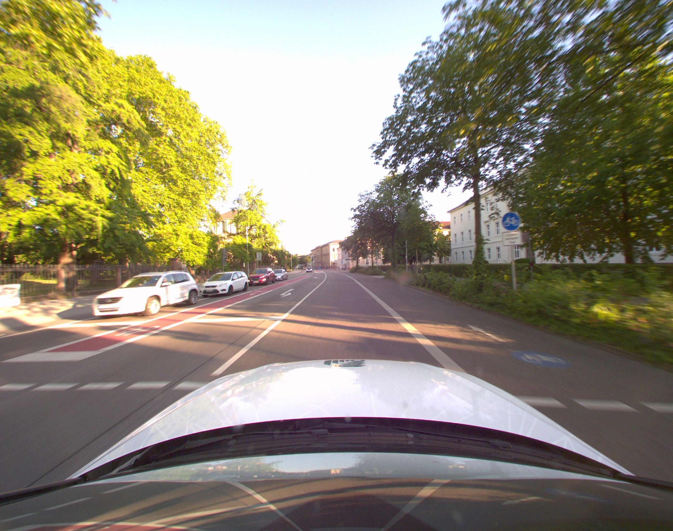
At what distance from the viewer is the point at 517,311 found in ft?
23.1

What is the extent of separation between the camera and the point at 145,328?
7.07 m

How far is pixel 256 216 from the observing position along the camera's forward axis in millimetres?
55420

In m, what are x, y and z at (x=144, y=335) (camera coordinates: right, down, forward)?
(-4.88, 1.75, 6.25)

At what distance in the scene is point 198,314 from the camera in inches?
360

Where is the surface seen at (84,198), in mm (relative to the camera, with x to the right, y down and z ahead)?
(-18065, -4535, 17704)

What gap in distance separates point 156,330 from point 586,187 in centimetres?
1940

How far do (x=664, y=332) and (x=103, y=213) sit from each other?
24.6 meters

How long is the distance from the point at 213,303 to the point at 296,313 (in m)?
5.95

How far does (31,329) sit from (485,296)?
1492cm

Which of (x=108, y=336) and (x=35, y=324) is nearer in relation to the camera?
(x=108, y=336)

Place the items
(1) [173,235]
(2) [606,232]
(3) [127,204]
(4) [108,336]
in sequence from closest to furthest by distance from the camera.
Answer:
(4) [108,336] < (2) [606,232] < (3) [127,204] < (1) [173,235]

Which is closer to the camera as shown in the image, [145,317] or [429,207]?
[145,317]

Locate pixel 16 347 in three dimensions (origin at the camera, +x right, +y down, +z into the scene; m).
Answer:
(-7.64, 1.93, 5.92)

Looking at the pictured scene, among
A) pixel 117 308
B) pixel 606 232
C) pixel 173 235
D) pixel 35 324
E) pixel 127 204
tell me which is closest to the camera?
pixel 117 308

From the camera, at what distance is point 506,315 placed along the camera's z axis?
290 inches

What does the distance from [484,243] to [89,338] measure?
13.5m

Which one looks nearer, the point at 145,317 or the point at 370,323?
the point at 370,323

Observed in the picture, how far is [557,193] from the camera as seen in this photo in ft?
56.5

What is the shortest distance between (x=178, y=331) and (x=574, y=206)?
56.6 feet

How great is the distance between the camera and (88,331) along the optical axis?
24.0 feet

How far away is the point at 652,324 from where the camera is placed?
4.36 m

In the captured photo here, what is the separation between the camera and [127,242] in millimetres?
18038
